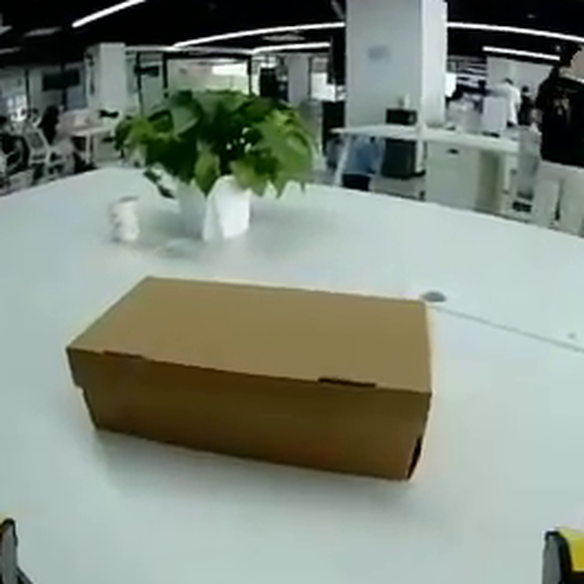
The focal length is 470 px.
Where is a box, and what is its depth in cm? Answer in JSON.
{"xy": [243, 371], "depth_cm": 33.7}
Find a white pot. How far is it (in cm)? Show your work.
Position in the image: (219, 217)
Edge pixels: (183, 215), (250, 203)
Span in pixels = √((250 − 183)² + (215 − 203)²) = 68 px
True span ≈ 13.6 cm
Depth = focal length × true span ÷ span in pixels = 470 × 13.6 ÷ 68 = 94.0 cm
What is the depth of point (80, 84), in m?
5.606
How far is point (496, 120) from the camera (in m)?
4.822
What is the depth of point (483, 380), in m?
0.468
